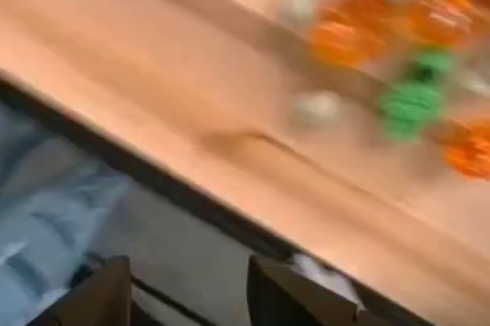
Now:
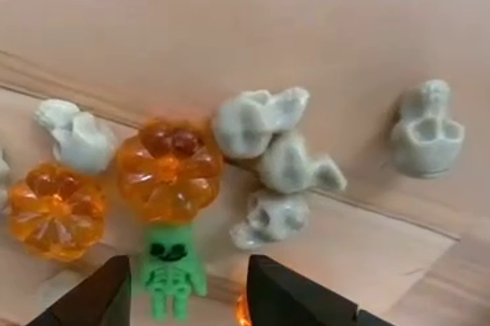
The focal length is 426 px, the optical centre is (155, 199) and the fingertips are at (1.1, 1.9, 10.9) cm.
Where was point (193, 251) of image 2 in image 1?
[440, 79]
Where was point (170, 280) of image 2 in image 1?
[414, 102]
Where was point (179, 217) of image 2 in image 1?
[445, 44]
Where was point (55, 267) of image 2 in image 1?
[319, 85]
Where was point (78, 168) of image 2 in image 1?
out of view
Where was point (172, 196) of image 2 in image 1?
[447, 26]
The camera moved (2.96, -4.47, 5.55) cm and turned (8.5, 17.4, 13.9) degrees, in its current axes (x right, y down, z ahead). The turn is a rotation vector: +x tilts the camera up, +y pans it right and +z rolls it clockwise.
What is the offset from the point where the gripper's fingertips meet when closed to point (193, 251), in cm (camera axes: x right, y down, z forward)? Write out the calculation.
In image 1: (440, 79)
Lens distortion: small
With the camera's turn undone = (440, 79) rotated by (-8.5, -17.4, -13.9) degrees = (252, 115)
Parallax in y = 115 − 251 = -136 px
Pixels from centre = 115 − 199 = -84 px
Depth = (focal length × move down − pixels from centre × move ahead) / parallax = (426 × (-4.47) − (-84) × 5.55) / (-136) = (-1904.22 − (-466.2)) / (-136) = -1438.02 / (-136) = 10.6 cm
Right of the camera = (x − centre x) × depth / focal length = (193 − 155) × 10.6 / 426 = 0.9 cm
Down from the camera = (y − centre y) × depth / focal length = (251 − 199) × 10.6 / 426 = 1.3 cm
Offset = (right, down, depth) − fingertips = (0.9, 1.3, 10.6) − (1.1, 1.9, 10.9) = (-0.2, -0.6, -0.3) cm
Would the fingertips close on that exact spot? yes
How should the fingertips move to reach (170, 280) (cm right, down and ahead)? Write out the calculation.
In image 1: (414, 102)
Lens distortion: small
With the camera's turn undone = (414, 102) rotated by (-8.5, -17.4, -13.9) degrees = (238, 137)
Parallax in y = 137 − 280 = -143 px
Pixels from centre = 137 − 199 = -62 px
Depth = (focal length × move down − pixels from centre × move ahead) / parallax = (426 × (-4.47) − (-62) × 5.55) / (-143) = (-1904.22 − (-344.1)) / (-143) = -1560.12 / (-143) = 10.9 cm
Right of the camera = (x − centre x) × depth / focal length = (170 − 155) × 10.9 / 426 = 0.4 cm
Down from the camera = (y − centre y) × depth / focal length = (280 − 199) × 10.9 / 426 = 2.1 cm
Offset = (right, down, depth) − fingertips = (0.4, 2.1, 10.9) − (1.1, 1.9, 10.9) = (-0.7, 0.2, 0.0) cm
Would the fingertips close on that exact spot? yes
